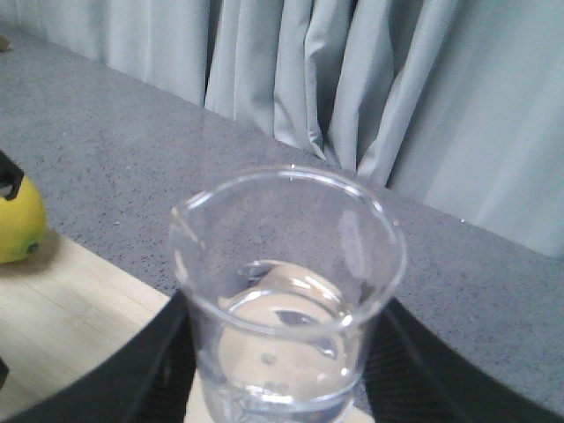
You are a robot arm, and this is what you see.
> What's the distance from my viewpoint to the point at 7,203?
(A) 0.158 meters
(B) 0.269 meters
B
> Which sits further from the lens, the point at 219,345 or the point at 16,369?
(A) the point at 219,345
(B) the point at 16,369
B
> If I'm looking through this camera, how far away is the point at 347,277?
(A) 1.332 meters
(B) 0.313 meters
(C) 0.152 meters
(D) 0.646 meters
C
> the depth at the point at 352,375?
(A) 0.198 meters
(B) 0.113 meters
B
